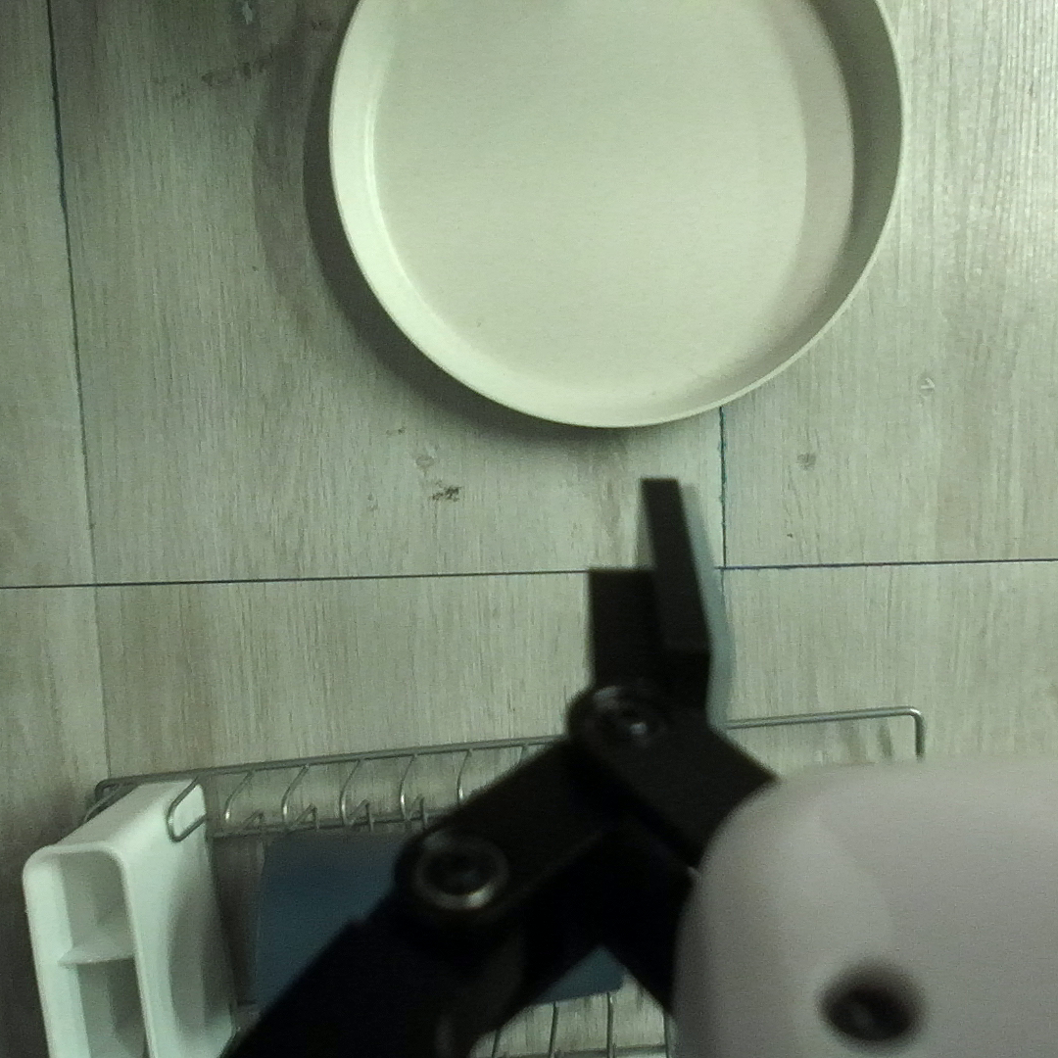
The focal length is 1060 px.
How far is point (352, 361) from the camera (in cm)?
49.8
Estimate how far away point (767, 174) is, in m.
0.475
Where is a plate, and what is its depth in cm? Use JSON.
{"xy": [624, 198], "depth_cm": 48.0}
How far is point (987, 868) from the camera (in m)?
0.072
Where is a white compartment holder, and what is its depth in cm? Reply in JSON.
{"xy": [171, 933], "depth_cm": 46.8}
